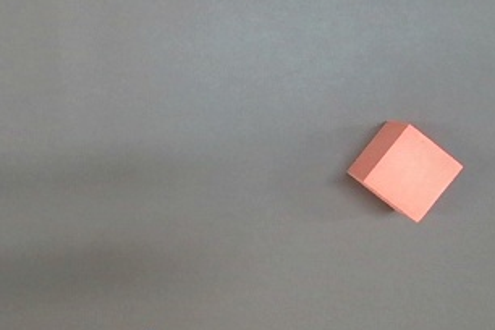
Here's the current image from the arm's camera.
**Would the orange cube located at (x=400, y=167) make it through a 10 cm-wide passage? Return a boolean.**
True

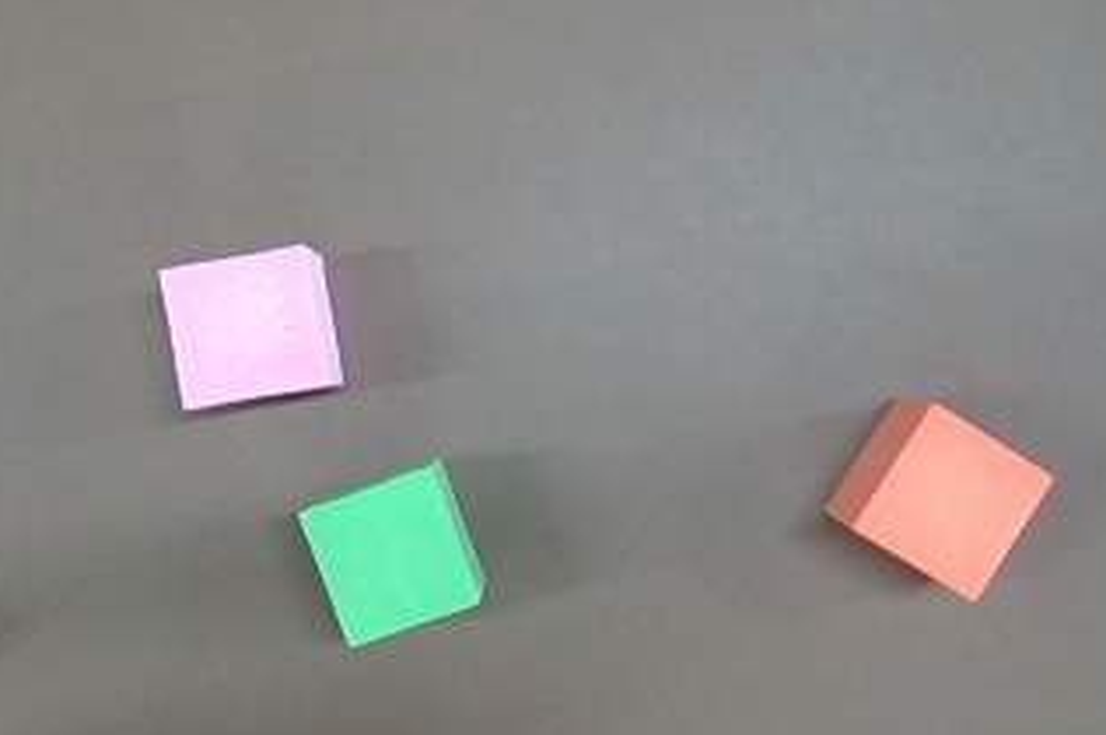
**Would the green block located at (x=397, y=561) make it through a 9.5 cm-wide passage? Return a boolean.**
True

